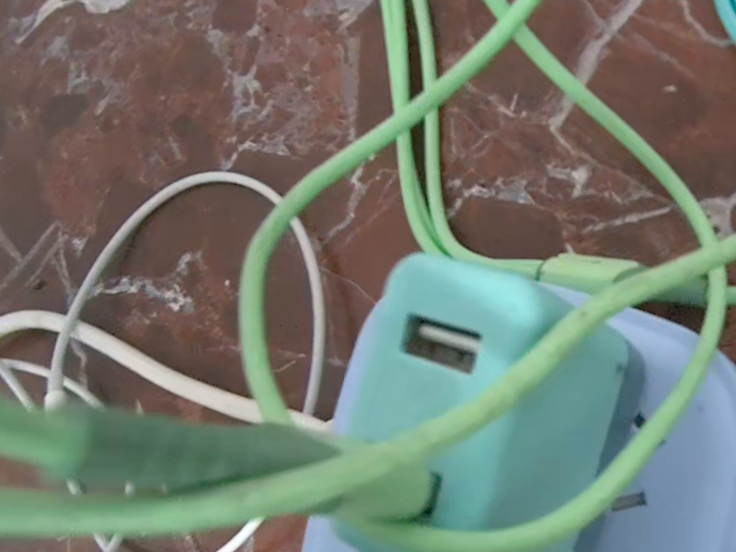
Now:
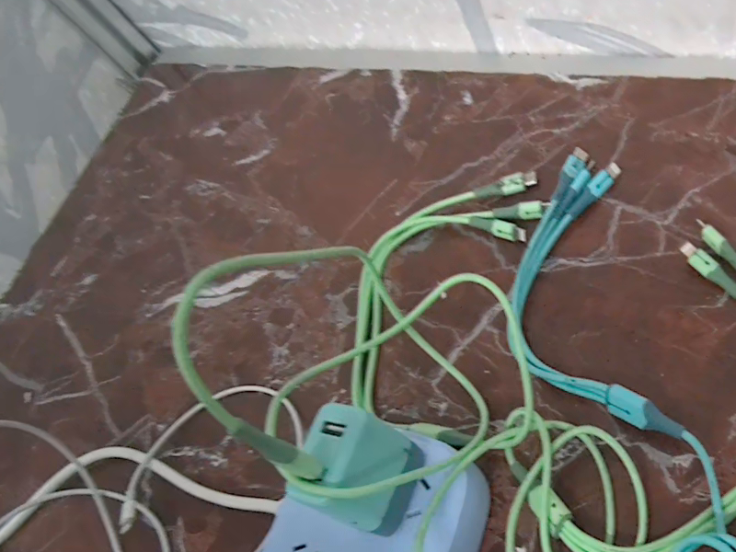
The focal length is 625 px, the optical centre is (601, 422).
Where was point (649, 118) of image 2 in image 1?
out of view
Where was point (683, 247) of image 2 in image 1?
out of view
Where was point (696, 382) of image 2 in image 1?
out of view
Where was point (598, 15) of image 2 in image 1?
out of view
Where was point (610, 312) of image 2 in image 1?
out of view
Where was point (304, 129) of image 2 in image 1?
out of view
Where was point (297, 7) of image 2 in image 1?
out of view
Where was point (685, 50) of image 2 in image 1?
out of view
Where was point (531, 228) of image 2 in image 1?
out of view
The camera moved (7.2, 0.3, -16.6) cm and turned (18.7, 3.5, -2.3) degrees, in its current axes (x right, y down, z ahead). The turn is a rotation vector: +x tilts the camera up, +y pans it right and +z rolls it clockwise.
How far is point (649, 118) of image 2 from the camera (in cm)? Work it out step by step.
Same point in image 1: out of view, so can't triangulate
Depth ≈ 37.0 cm
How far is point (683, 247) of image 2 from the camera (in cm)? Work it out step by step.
Same point in image 1: out of view, so can't triangulate
Depth ≈ 33.2 cm
